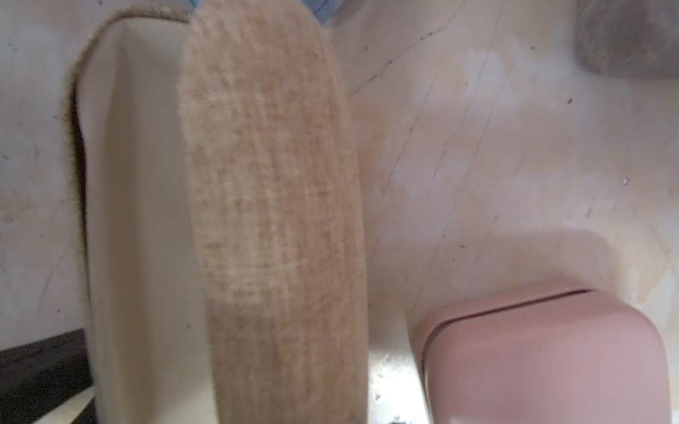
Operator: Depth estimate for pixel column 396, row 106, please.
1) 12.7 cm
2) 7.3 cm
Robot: 1)
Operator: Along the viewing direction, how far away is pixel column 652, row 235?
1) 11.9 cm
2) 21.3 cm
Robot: 1)
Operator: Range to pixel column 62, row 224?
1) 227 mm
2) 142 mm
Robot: 2)
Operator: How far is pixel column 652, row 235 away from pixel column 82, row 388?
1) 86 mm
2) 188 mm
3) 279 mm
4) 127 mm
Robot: 2)
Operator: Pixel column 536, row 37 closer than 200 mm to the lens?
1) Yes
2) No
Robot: 1)
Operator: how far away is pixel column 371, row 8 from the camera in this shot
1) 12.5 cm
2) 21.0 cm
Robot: 1)
